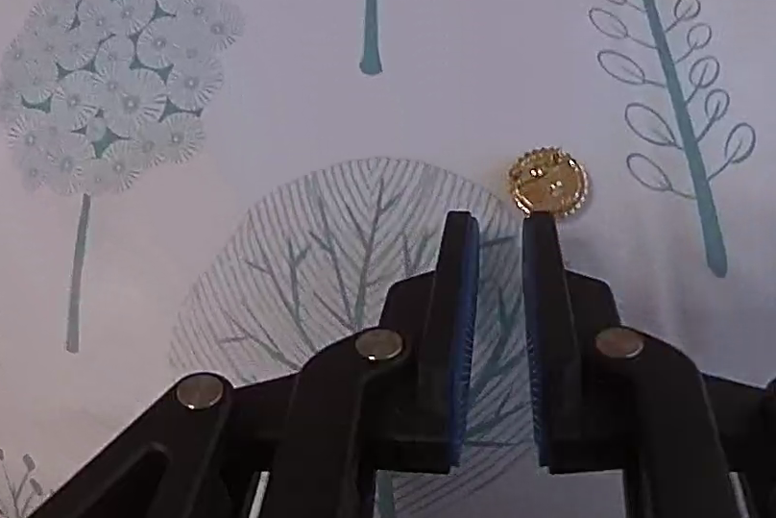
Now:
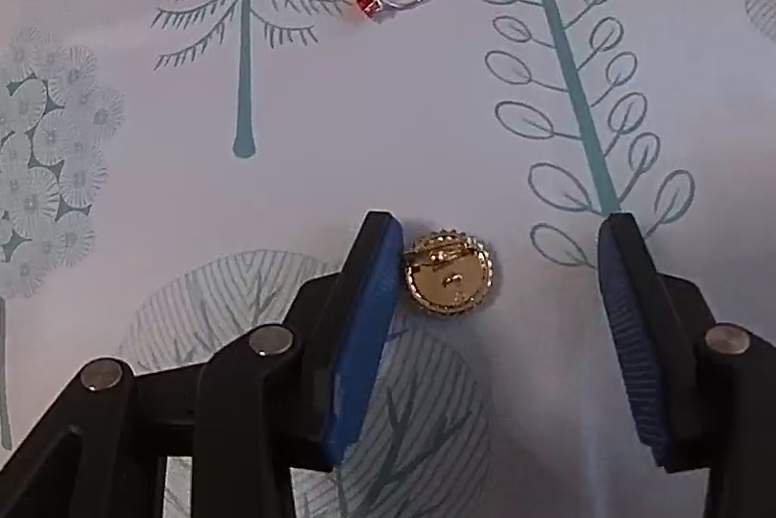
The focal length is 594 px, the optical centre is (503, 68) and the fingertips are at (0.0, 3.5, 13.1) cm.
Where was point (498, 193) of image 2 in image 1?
[598, 124]
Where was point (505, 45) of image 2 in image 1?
[605, 5]
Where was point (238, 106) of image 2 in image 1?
[365, 29]
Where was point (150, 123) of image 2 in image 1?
[271, 38]
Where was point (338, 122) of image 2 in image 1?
[461, 52]
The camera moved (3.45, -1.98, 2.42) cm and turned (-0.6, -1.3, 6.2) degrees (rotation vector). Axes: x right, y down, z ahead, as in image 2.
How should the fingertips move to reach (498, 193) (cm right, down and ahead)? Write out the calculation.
In image 1: (598, 124)
Lens distortion: small
Without the rotation = (598, 124) rotated by (0.6, 1.3, -6.2) degrees = (617, 107)
Parallax in x = 617 − 498 = 119 px
Pixels from centre = 617 − 503 = 114 px
Depth = (focal length × move right − pixels from centre × move ahead) / parallax = (594 × 3.45 − 114 × 2.42) / 119 = (2049.3 − 275.88) / 119 = 1773.42 / 119 = 14.9 cm
Right of the camera = (x − centre x) × depth / focal length = (498 − 503) × 14.9 / 594 = -0.1 cm
Down from the camera = (y − centre y) × depth / focal length = (193 − 68) × 14.9 / 594 = 3.1 cm
Offset = (right, down, depth) − fingertips = (-0.1, 3.1, 14.9) − (0.0, 3.5, 13.1) = (-0.1, -0.4, 1.8) cm
If I closed now, would that point be between the fingertips? no
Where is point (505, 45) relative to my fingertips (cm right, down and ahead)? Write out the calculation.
In image 1: (605, 5)
Lens distortion: small
Without the rotation = (605, 5) rotated by (0.6, 1.3, -6.2) degrees = (611, -13)
Parallax in x = 611 − 505 = 106 px
Pixels from centre = 611 − 503 = 108 px
Depth = (focal length × move right − pixels from centre × move ahead) / parallax = (594 × 3.45 − 108 × 2.42) / 106 = (2049.3 − 261.36) / 106 = 1787.94 / 106 = 16.9 cm
Right of the camera = (x − centre x) × depth / focal length = (505 − 503) × 16.9 / 594 = 0.1 cm
Down from the camera = (y − centre y) × depth / focal length = (45 − 68) × 16.9 / 594 = -0.7 cm
Offset = (right, down, depth) − fingertips = (0.1, -0.7, 16.9) − (0.0, 3.5, 13.1) = (0.1, -4.2, 3.8) cm
If I closed now, would that point be between the fingertips? no
